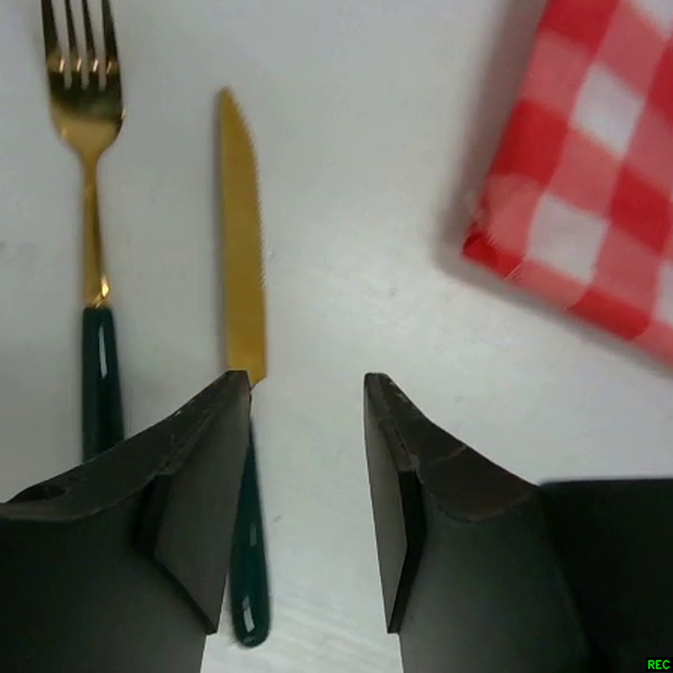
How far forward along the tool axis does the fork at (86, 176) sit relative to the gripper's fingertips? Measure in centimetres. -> 8.1 cm
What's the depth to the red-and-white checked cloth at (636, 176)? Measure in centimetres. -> 23.5 cm
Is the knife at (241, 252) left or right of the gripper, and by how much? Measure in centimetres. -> left by 2.8 cm
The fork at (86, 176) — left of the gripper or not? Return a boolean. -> true
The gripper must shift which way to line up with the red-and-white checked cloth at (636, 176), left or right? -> right
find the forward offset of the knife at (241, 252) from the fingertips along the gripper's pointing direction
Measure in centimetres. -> 7.0 cm
